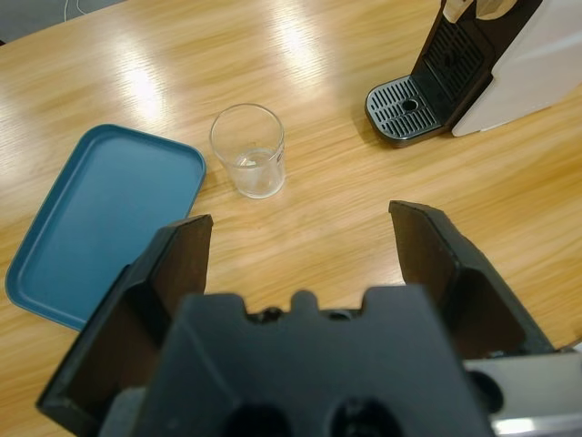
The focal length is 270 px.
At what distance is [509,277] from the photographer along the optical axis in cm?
30.8

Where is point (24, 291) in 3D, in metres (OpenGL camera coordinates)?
(-0.313, -0.064, -0.302)

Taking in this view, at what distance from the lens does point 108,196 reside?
33.3 centimetres

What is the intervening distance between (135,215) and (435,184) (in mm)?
371

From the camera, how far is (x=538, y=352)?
0.057m

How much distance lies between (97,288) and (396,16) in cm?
55.6

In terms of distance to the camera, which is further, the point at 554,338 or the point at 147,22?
the point at 147,22

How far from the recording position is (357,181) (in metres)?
0.339

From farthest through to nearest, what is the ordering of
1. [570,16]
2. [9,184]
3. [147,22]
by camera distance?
[147,22] → [9,184] → [570,16]

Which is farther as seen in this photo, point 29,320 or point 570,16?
point 29,320

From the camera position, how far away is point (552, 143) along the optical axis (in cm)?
35.3

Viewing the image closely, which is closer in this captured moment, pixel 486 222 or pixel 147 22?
pixel 486 222

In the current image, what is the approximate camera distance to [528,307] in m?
0.299

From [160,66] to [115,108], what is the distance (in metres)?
0.089

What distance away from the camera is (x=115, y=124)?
0.360 meters

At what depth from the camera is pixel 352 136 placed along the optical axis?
14.02 inches

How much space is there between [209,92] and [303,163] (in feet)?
0.553

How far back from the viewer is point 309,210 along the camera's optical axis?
330mm

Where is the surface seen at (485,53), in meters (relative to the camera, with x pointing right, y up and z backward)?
(0.171, 0.166, -0.241)

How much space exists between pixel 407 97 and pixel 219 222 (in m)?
0.282

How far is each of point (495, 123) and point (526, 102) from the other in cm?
3.8

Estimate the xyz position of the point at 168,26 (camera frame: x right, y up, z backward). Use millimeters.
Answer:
(-194, 316, -403)

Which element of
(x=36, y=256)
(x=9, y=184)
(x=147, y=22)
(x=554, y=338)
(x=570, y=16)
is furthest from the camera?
(x=147, y=22)
